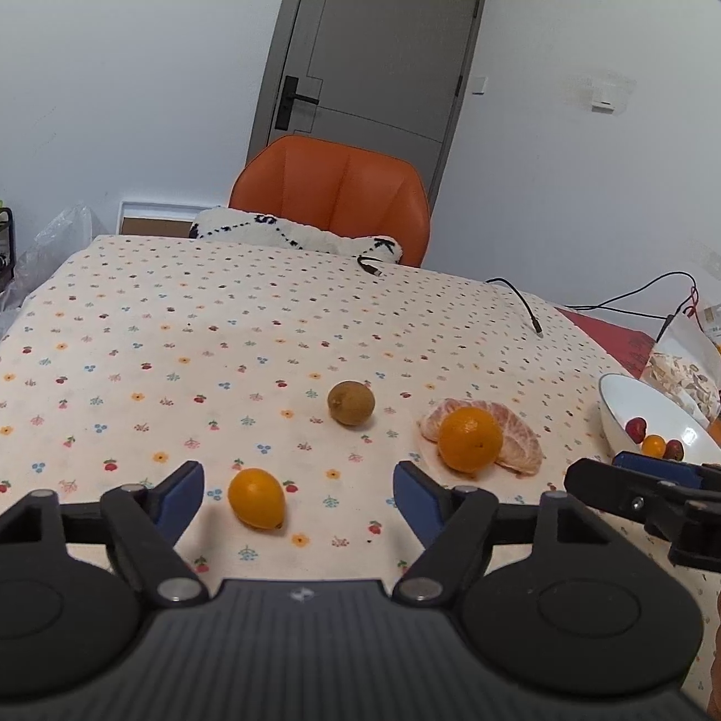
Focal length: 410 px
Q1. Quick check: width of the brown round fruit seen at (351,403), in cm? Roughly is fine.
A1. 3 cm

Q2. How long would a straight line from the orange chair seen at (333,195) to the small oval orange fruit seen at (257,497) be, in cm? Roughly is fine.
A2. Looks like 94 cm.

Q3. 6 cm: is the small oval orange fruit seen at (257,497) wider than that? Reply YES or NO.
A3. NO.

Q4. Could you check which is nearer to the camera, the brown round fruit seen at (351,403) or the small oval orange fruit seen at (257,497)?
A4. Looks like the small oval orange fruit.

